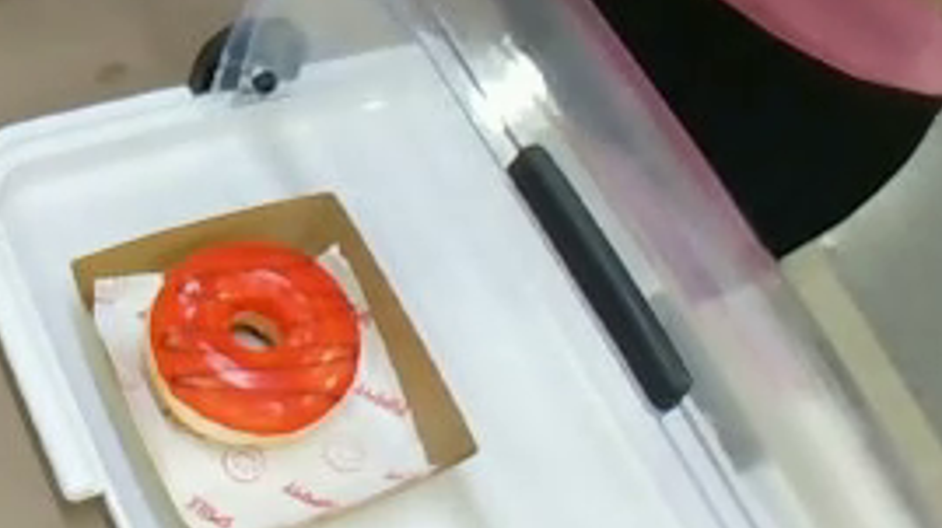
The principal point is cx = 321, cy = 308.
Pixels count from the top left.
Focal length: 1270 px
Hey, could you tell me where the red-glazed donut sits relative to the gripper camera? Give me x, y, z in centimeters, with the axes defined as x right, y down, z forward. (-2.8, 1.0, 53.1)
